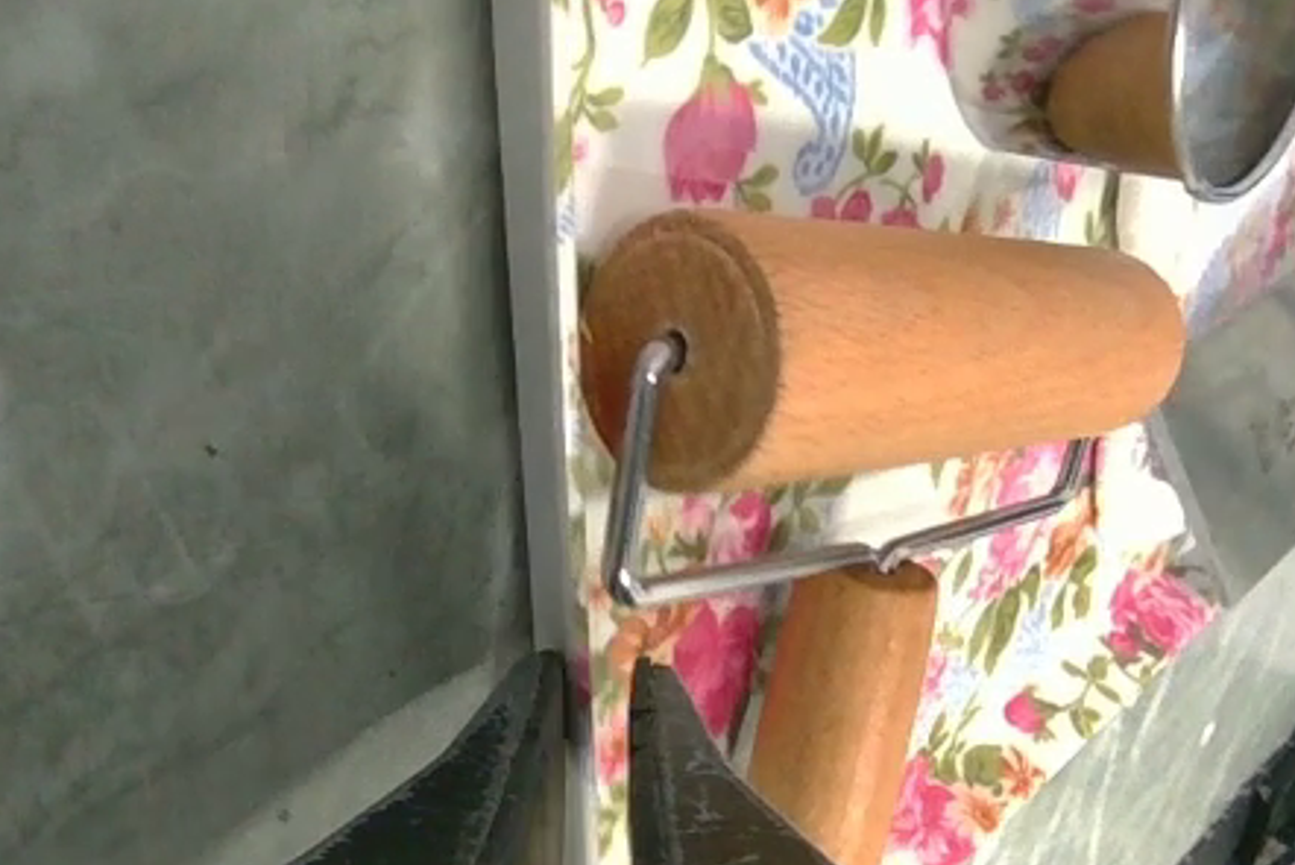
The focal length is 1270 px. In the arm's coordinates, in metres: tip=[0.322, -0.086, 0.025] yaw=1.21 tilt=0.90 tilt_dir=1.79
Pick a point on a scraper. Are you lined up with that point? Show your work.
Scraper: at (1275, 417)
Going straight down, the gripper lands at: (507, 630)
Offset right in the image ≈ 0.213 m
Offset up in the image ≈ -0.020 m (measured parallel to the ground, though from here the point appears above the landing spot)
Image right, in the arm's axes = (cos(yaw), sin(yaw)) = (cos(1.21), sin(1.21)) = (0.353, 0.936)
Image up, in the arm's axes = (-sin(yaw), cos(yaw)) = (-0.936, 0.353)
Move = offset right · image right + offset up · image up = 0.213 · (0.353, 0.936) + (-0.020) · (-0.936, 0.353) = (0.094, 0.192) m
Target = tip + move = (0.322, -0.086) + (0.094, 0.192) = (0.416, 0.106) m
Distance to move = √(0.094² + 0.192²) = 0.214 m
Lined up (within 0.02 m)? 0.214 ≥ 0.02, so no
